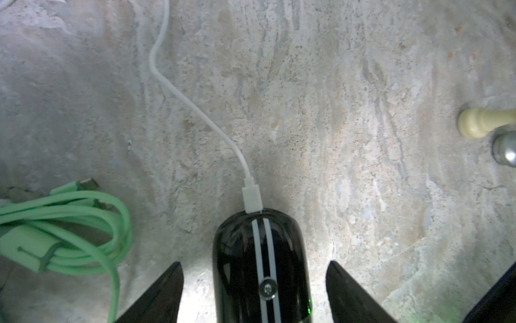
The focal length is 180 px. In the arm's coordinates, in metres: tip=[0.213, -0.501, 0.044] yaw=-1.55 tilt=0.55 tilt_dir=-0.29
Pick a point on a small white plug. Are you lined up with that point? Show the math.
Small white plug: pixel (253, 204)
Spot straight below the gripper: (254, 267)
Gap right in the picture ~ 0.004 m
Gap up in the picture ~ 0.027 m
Picture right, in the arm's axes = (cos(yaw), sin(yaw)) = (cos(-1.55), sin(-1.55)) = (0.021, -1.000)
Picture up, in the arm's axes = (-sin(yaw), cos(yaw)) = (1.000, 0.021)
Move = gap right * picture right + gap up * picture up = 0.004 * (0.021, -1.000) + 0.027 * (1.000, 0.021) = (0.027, -0.003) m
Target = tip + move = (0.213, -0.501) + (0.027, -0.003) = (0.240, -0.504) m
Distance to move = sqrt(0.027**2 + (-0.003)**2) = 0.027 m
Lined up (within 0.02 m)? 0.027 >= 0.02, so no
